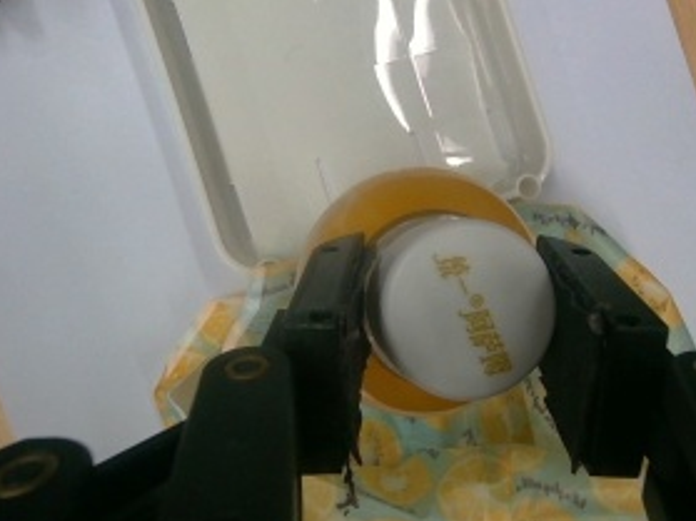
Prompt: From where this photo was taken, how far away is the surface at (622, 253) (cm)? No need to be exact.
Response: Approximately 28 centimetres.

Prompt: Judging from the image, how far is the surface at (467, 150) from the surface at (669, 265) (cm)? No need to be exact.
Response: Approximately 17 centimetres.

Prompt: How much distance separates the camera from the surface at (669, 265) (cm)? No need to be exact.
Response: Approximately 37 centimetres.

Prompt: Estimate the camera's range to the surface at (168, 377). [cm] No need to be exact.
Response: Approximately 32 centimetres.

